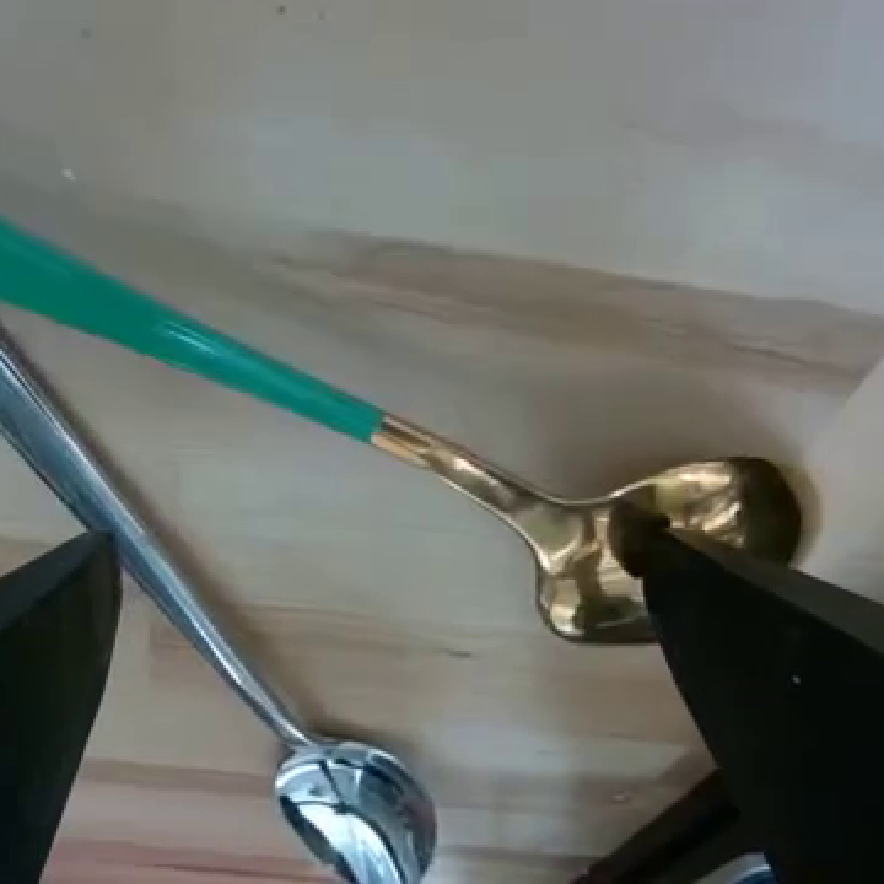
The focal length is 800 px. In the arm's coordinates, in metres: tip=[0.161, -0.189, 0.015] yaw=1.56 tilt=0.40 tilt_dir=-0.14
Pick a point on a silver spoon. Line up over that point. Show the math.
Silver spoon: pixel (153, 583)
Where the gripper would land: (402, 444)
Gap right in the picture ≈ -0.046 m
Gap up in the picture ≈ -0.040 m
Picture right, in the arm's axes = (cos(yaw), sin(yaw)) = (cos(1.56), sin(1.56)) = (0.011, 1.000)
Picture up, in the arm's axes = (-sin(yaw), cos(yaw)) = (-1.000, 0.011)
Move = gap right × picture right + gap up × picture up = -0.046 × (0.011, 1.000) + (-0.040) × (-1.000, 0.011) = (0.039, -0.046) m
Goal = tip + move = (0.161, -0.189) + (0.039, -0.046) = (0.200, -0.235) m
Length of the move = √(0.039² + (-0.046)²) = 0.060 m
Lined up before the move (within 0.02 m)? 0.060 ≥ 0.02, so no
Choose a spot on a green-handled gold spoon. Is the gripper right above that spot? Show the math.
Green-handled gold spoon: pixel (281, 381)
Where the gripper would land: (402, 444)
Gap right in the picture ≈ -0.018 m
Gap up in the picture ≈ 0.014 m
Picture right, in the arm's axes = (cos(yaw), sin(yaw)) = (cos(1.56), sin(1.56)) = (0.011, 1.000)
Picture up, in the arm's axes = (-sin(yaw), cos(yaw)) = (-1.000, 0.011)
Move = gap right × picture right + gap up × picture up = -0.018 × (0.011, 1.000) + 0.014 × (-1.000, 0.011) = (-0.014, -0.018) m
Goal = tip + move = (0.161, -0.189) + (-0.014, -0.018) = (0.147, -0.207) m
Length of the move = √((-0.014)² + (-0.018)²) = 0.023 m
Lined up (within 0.02 m)? 0.023 ≥ 0.02, so no
